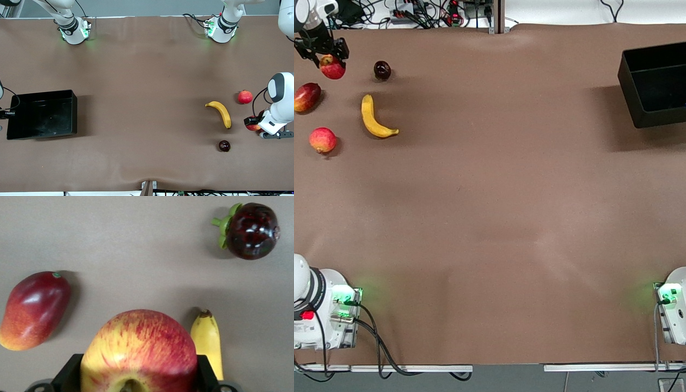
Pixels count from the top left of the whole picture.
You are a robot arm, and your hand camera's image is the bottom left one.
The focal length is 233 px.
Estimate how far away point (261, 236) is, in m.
0.240
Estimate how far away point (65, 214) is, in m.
0.304
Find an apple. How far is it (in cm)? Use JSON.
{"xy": [139, 367], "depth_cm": 12.0}
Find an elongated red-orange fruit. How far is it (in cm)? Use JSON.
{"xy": [33, 309], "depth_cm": 26.8}
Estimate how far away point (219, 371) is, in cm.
28.3
